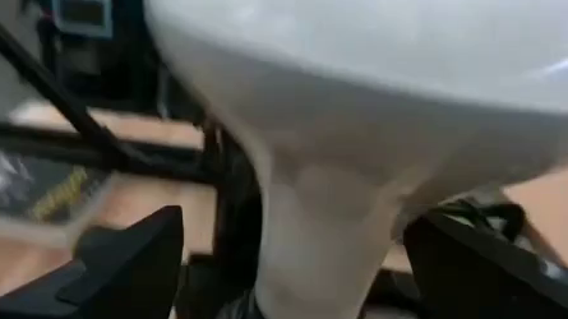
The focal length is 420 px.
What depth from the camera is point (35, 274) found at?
0.385 metres

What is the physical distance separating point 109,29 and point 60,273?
7.689 feet

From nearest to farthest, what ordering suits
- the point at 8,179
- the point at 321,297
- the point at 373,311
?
the point at 321,297 → the point at 373,311 → the point at 8,179

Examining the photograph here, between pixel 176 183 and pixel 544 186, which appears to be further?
pixel 544 186

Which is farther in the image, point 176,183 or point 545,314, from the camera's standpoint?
point 176,183

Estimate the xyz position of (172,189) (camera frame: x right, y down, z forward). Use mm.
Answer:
(-150, 40, 547)

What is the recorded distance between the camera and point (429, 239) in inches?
3.74

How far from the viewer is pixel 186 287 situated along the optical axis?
0.218m

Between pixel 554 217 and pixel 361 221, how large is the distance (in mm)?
662

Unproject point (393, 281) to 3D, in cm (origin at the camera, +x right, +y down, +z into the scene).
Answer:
(6.3, 7.0, 24.5)

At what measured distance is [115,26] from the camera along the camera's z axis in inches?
85.82

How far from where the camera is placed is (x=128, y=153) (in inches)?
21.35

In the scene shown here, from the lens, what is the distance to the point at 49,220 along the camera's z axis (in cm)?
42.4

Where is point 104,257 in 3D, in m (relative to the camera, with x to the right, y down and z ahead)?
(-0.032, 0.017, 0.071)

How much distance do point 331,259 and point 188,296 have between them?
0.130 meters

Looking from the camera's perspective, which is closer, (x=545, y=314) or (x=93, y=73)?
(x=545, y=314)

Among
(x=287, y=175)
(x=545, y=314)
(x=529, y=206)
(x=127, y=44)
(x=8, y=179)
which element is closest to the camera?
(x=545, y=314)

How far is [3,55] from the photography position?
1.554 feet

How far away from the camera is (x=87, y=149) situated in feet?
1.836

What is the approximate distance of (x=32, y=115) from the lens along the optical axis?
0.631 metres

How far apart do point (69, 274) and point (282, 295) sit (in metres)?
0.072

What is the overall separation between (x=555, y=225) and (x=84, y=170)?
26.09 inches

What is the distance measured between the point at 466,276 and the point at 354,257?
0.105 feet
